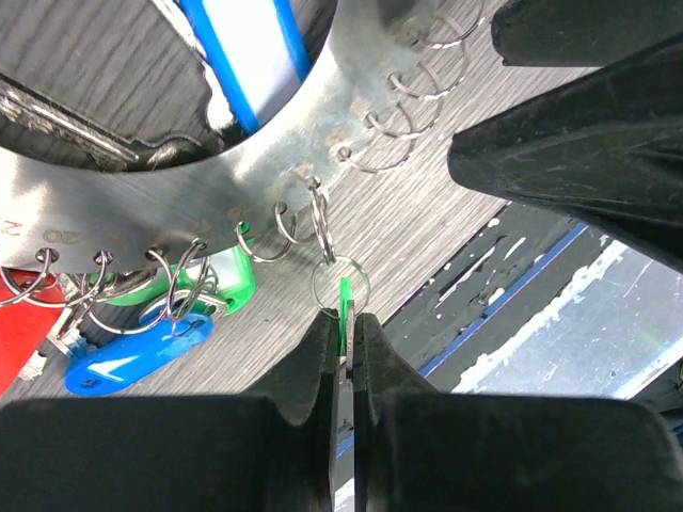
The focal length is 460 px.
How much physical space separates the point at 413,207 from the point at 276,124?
6.8 cm

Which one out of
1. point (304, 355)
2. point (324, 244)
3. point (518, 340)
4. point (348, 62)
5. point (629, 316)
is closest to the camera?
point (304, 355)

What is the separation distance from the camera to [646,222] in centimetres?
8.8

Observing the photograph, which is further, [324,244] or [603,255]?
[603,255]

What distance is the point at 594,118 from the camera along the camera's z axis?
68 millimetres

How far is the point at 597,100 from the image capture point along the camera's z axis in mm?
68

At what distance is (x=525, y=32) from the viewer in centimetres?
10.3

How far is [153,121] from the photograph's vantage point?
0.11m

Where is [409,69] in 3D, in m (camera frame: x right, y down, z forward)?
(0.019, -0.052, 0.128)

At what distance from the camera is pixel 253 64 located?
10.5 cm

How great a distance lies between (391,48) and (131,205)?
7.7 centimetres

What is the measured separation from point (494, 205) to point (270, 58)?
11.7 cm

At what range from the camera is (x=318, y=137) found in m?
0.13

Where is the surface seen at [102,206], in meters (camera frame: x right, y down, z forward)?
(-0.055, -0.012, 0.108)

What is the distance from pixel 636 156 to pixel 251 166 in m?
0.09

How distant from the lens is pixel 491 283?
229mm

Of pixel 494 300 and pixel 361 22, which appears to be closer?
pixel 361 22

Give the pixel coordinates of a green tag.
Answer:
(345, 293)
